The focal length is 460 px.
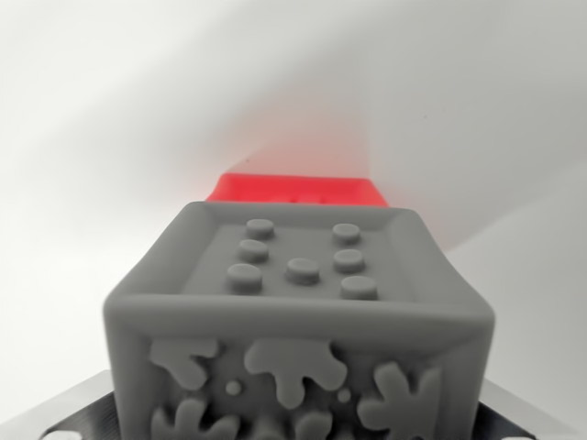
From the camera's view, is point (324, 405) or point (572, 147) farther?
point (572, 147)

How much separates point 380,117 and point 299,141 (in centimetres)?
2.8

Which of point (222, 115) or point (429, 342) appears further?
point (222, 115)

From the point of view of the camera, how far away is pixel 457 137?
0.522 feet

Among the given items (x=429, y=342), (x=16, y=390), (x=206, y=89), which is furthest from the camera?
(x=16, y=390)

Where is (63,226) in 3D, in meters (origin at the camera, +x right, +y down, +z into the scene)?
(-0.086, 0.002, 0.169)

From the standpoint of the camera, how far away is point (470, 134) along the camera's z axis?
0.522ft

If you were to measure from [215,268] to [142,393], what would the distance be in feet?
0.075

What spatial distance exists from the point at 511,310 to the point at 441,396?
121 millimetres

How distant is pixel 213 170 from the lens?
0.163 meters

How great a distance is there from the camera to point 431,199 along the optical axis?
0.166 metres

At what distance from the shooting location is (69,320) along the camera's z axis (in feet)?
0.592

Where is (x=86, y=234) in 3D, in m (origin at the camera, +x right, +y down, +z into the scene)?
(-0.078, 0.005, 0.170)

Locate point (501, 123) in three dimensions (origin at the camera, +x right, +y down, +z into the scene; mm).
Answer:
(68, -33, 158)

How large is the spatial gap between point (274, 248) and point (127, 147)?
94 mm

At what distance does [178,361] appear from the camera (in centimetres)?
7.1

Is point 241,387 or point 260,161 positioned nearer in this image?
point 241,387

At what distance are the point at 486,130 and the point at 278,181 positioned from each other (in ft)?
0.239

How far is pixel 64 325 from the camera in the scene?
181 mm

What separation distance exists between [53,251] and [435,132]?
14.3cm

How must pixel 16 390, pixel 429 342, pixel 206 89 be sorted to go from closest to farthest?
1. pixel 429 342
2. pixel 206 89
3. pixel 16 390

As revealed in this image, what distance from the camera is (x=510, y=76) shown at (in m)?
0.153

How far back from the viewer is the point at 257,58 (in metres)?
0.152
